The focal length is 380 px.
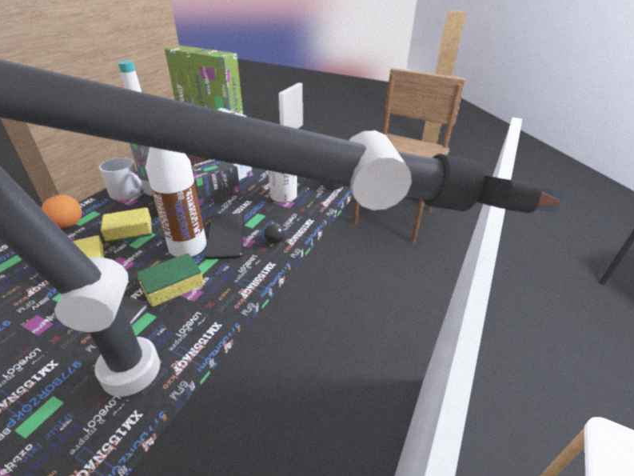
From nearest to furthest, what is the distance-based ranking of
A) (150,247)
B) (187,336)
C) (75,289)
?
(75,289) < (187,336) < (150,247)

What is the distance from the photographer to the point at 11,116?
0.312 m

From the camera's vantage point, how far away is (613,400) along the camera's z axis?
1.509 m

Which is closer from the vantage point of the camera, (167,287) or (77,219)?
(167,287)

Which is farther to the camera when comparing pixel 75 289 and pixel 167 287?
pixel 167 287

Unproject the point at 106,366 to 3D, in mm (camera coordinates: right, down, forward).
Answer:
(-293, 178, 530)

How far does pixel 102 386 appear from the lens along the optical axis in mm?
529

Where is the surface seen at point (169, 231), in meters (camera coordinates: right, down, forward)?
(-0.282, -0.012, 0.731)

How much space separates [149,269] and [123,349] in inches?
8.27

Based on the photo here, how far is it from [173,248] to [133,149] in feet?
0.971

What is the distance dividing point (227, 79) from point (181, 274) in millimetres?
552

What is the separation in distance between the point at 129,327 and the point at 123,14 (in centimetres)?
165.2

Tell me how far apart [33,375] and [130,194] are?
1.612 ft

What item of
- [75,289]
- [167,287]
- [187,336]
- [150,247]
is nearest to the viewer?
[75,289]

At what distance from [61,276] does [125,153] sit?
1617 mm

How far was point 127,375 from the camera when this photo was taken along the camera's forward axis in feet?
1.703

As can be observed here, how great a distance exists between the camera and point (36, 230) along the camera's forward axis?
0.383 meters

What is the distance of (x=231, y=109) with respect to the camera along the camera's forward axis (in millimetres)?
1019

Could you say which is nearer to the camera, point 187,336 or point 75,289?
point 75,289

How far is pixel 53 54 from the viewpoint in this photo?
142.3 centimetres

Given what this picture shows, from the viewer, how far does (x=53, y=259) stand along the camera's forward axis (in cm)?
40.1

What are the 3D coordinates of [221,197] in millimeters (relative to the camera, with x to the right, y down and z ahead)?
(-236, -102, 948)

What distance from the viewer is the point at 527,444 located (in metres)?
1.368
